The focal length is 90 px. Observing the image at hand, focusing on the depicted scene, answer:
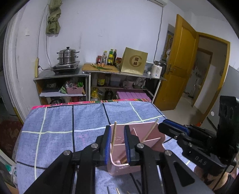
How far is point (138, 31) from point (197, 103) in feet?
9.10

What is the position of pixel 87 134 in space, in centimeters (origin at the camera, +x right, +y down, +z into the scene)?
(-12.2, 11.8, 32.9)

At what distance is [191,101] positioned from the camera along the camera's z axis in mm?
2770

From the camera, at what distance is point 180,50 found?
106.6 cm

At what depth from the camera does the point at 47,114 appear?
0.35 meters

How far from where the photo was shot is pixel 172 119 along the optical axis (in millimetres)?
1617

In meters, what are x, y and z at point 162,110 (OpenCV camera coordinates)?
(0.945, 0.133, 1.813)

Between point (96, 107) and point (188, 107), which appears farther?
point (188, 107)

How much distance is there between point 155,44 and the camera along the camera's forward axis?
51.79 inches

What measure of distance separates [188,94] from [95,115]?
404.2 centimetres

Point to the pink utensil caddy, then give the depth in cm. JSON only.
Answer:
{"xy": [155, 143], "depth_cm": 23.6}

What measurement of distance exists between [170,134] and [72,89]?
43.48 inches

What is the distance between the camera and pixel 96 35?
3.461 ft

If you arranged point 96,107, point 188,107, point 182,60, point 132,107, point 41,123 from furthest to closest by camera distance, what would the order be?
point 188,107, point 182,60, point 132,107, point 96,107, point 41,123

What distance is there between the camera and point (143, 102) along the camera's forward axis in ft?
1.91

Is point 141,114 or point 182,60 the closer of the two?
point 141,114

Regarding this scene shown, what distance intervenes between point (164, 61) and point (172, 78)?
411 mm

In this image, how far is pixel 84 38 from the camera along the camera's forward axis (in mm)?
1035

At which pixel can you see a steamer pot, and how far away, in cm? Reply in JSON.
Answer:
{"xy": [67, 57], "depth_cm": 87.6}
